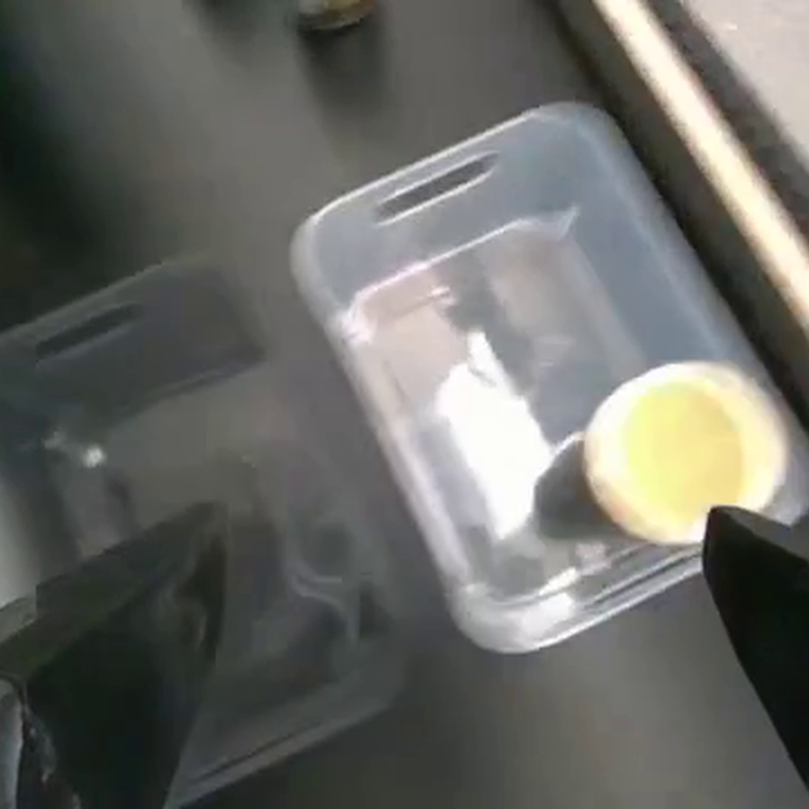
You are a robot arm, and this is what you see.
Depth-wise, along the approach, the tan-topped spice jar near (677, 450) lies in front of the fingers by 12 cm.
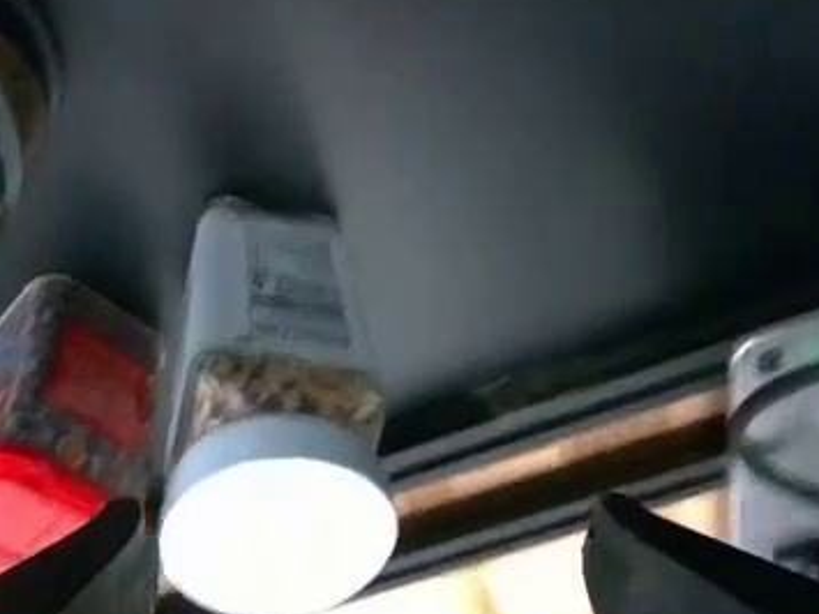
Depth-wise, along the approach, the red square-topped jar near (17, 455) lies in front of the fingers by 7 cm.
